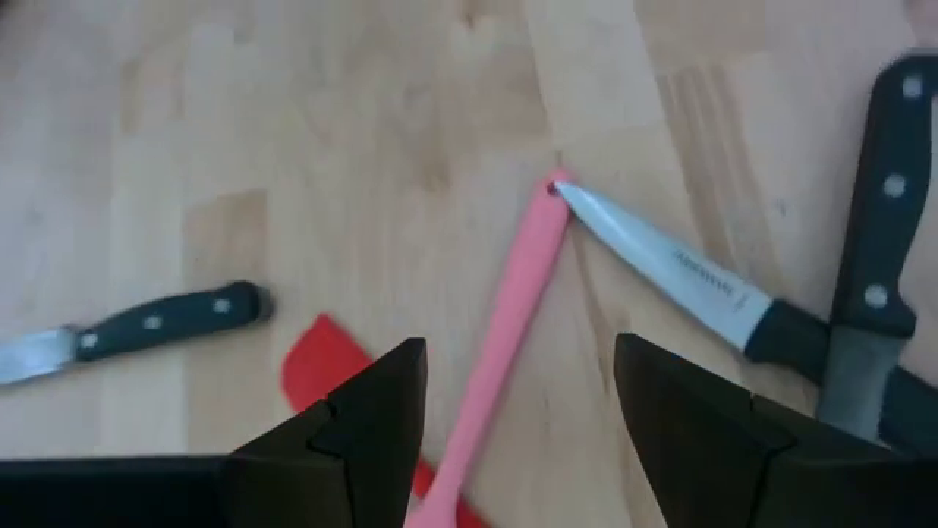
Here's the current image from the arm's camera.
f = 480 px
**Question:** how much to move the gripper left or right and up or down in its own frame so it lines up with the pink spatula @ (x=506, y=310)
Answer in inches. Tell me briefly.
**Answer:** You'd move 0.1in to the right and 0.9in down.

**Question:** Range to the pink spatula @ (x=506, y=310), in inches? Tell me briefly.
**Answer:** The pink spatula @ (x=506, y=310) sits about 7.2in away.

